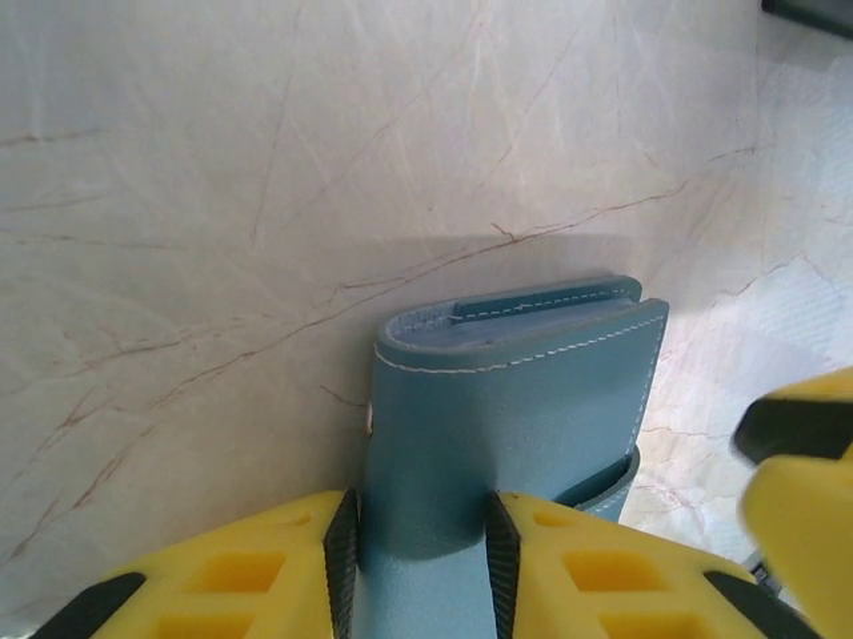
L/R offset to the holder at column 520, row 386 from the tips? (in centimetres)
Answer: 1.6 cm to the right
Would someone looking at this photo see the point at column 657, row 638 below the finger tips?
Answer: yes
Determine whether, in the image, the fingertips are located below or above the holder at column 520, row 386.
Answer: below
